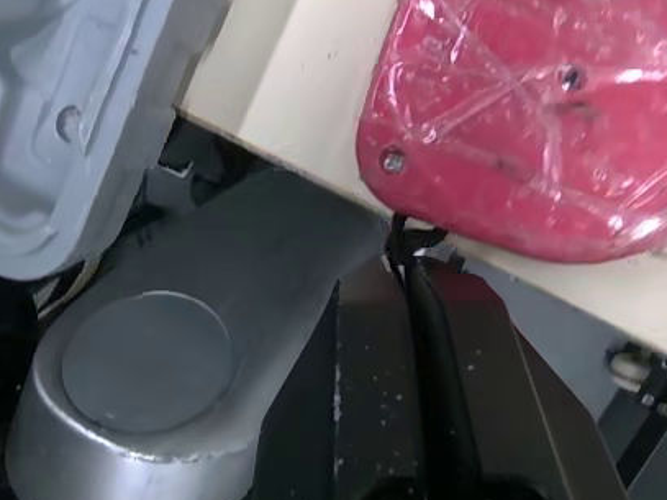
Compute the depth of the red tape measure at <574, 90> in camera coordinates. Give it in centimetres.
9.5 centimetres.
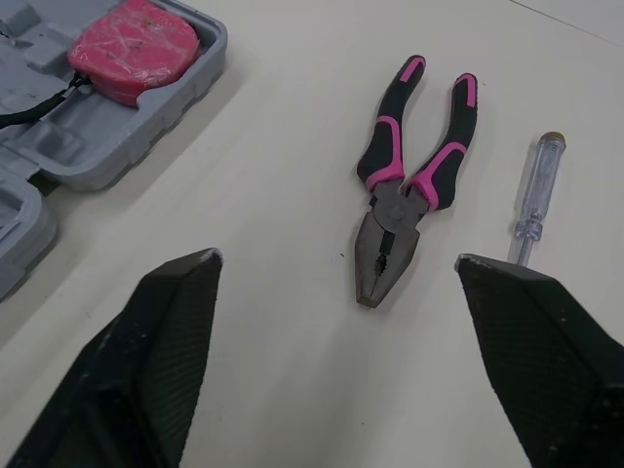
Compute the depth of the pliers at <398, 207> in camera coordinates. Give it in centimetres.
18.1 centimetres.
